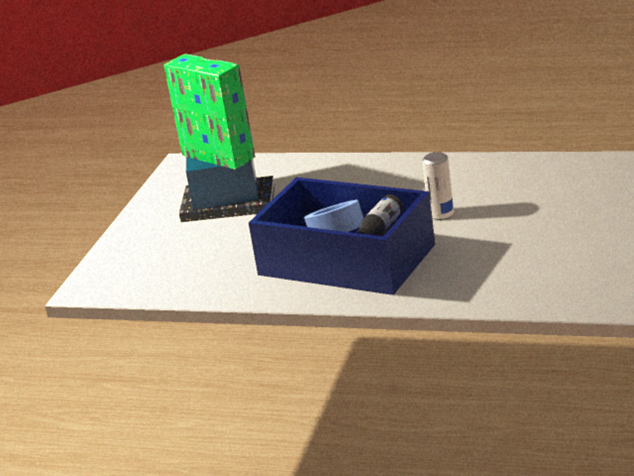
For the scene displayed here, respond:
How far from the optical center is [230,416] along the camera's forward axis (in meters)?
3.708

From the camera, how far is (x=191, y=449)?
11.815ft

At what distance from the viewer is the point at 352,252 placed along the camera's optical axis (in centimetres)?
267.4

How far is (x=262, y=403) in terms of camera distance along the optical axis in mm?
3740

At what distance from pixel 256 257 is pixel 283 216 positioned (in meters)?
0.117

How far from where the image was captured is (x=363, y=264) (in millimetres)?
2675

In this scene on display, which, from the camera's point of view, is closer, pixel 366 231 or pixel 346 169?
pixel 366 231

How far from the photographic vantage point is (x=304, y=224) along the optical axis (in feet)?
9.652

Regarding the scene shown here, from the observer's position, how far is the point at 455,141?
499.2cm

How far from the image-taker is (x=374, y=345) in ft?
12.821

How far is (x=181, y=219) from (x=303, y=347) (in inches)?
38.72

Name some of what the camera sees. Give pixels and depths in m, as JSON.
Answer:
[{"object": "bottle", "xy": [381, 216], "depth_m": 2.716}, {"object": "box", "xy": [210, 110], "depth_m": 2.956}]

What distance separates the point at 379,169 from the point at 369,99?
7.523 ft

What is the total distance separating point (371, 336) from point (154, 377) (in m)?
0.616

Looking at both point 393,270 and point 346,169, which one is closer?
point 393,270

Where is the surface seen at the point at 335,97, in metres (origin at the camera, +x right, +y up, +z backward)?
(0.071, 0.544, -5.490)

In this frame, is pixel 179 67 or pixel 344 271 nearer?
pixel 344 271

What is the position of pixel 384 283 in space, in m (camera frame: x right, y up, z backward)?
(0.128, -0.085, -2.673)
